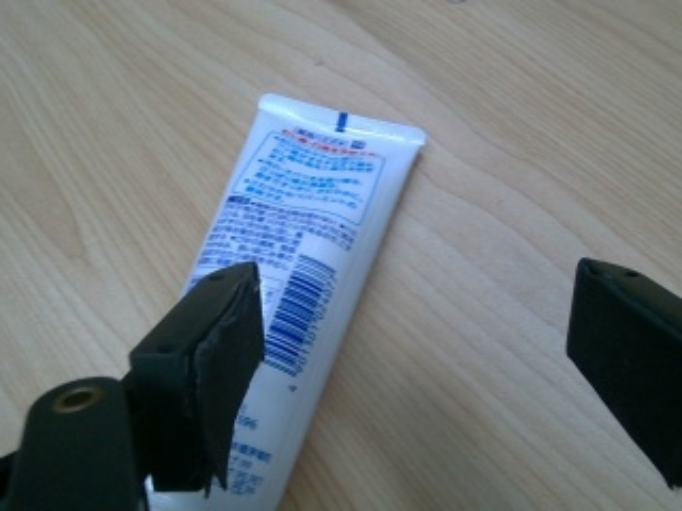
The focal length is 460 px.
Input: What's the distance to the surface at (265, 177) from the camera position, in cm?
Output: It's 14.8 centimeters away.
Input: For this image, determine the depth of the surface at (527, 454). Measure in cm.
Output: Approximately 13.1 centimeters.
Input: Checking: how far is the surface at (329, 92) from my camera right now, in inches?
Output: Approximately 7.1 inches.
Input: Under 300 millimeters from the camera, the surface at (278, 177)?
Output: Yes
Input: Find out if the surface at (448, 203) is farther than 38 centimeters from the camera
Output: No
